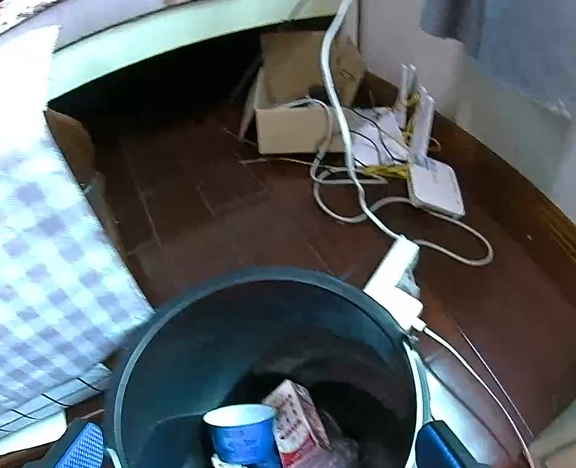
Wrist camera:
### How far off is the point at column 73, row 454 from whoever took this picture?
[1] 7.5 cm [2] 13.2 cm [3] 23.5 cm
[1] 7.5 cm

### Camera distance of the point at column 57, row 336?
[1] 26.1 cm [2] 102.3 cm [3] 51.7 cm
[1] 26.1 cm

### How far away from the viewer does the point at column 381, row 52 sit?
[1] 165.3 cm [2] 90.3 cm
[2] 90.3 cm

